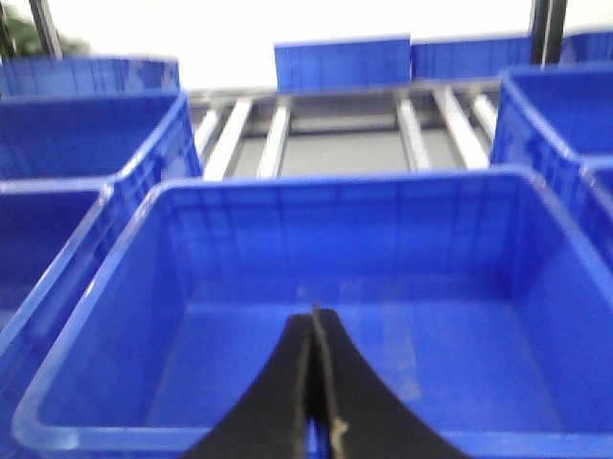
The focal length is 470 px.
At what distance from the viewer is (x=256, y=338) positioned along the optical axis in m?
0.562

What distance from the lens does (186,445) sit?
0.288 meters

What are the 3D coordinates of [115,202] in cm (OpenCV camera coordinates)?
(-22.2, -1.9, 55.8)

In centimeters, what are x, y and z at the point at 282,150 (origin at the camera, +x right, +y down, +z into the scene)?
(-4.8, -15.1, 104.2)

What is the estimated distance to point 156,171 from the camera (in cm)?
67.6

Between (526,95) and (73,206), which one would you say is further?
(526,95)

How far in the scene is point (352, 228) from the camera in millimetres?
568

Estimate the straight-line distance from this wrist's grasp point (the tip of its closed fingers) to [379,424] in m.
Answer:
0.048

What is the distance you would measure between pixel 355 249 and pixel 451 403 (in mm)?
202

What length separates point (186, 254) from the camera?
1.970ft

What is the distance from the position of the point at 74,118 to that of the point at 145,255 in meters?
0.501

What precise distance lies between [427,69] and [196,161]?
126.7cm

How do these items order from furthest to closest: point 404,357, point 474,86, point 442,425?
1. point 474,86
2. point 404,357
3. point 442,425

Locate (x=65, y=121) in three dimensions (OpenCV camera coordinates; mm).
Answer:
(-437, -178, 873)

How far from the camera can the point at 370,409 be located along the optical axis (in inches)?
2.87

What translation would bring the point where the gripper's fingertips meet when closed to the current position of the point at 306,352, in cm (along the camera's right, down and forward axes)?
(-0.3, -0.6, -2.5)

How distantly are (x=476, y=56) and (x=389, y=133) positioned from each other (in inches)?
34.56

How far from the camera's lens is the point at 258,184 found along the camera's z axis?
1.779ft

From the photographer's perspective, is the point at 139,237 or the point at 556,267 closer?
the point at 556,267

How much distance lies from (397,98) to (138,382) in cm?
92.8

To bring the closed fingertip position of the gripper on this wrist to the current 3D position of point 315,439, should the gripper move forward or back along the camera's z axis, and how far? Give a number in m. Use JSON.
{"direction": "back", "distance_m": 0.019}

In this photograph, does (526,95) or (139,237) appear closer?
(139,237)

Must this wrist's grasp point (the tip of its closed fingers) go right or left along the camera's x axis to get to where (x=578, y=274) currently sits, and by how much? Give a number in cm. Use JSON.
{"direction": "right", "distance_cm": 22.8}

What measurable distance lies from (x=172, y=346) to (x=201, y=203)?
17.2 cm

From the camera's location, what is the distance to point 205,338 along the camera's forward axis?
0.566 metres

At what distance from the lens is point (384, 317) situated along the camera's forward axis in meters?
0.572

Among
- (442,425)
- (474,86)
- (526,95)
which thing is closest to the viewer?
(442,425)
